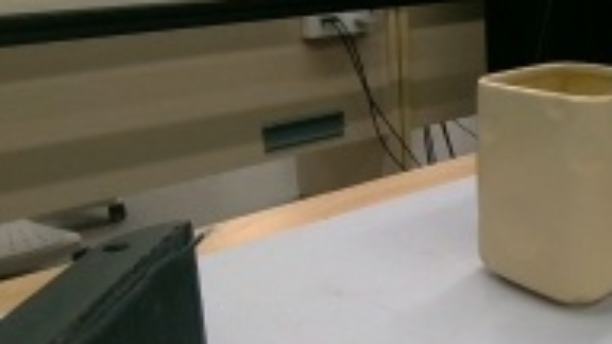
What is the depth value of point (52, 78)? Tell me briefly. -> Point (52, 78) sits 140 cm from the camera.
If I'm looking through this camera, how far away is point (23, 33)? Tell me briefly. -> Point (23, 33) is at a depth of 106 cm.
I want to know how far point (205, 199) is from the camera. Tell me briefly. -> The camera's distance to point (205, 199) comes out to 236 cm.
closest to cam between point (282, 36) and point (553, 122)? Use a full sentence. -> Of point (282, 36) and point (553, 122), the lower depth value goes to point (553, 122).
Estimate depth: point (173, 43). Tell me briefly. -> The image puts point (173, 43) at a depth of 148 cm.
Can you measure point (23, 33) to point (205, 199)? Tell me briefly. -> Straight-line distance, point (23, 33) to point (205, 199): 133 cm.
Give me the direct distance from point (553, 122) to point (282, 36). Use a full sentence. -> The segment joining point (553, 122) and point (282, 36) has a length of 130 cm.
